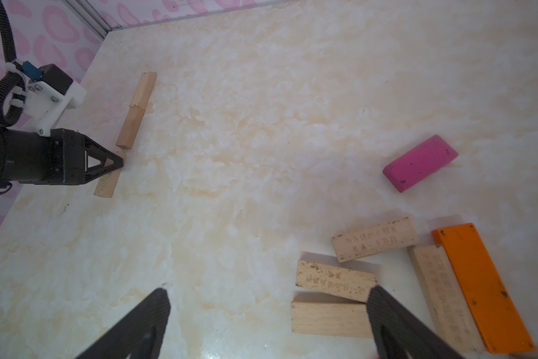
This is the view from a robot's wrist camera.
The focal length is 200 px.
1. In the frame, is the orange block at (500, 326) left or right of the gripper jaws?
Right
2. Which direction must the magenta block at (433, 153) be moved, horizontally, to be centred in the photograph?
Left
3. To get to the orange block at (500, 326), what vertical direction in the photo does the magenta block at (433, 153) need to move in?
Down
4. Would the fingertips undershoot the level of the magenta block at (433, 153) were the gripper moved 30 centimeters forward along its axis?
No
